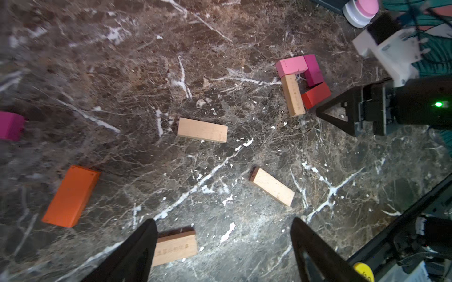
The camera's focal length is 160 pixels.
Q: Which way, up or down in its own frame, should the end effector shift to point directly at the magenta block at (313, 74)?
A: up
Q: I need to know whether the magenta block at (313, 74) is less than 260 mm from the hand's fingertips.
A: nope
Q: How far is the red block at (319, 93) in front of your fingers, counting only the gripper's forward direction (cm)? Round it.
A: 26 cm
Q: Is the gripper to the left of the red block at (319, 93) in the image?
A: yep
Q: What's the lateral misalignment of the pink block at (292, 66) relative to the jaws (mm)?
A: right 139 mm
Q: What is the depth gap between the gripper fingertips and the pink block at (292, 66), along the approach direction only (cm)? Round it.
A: 27 cm
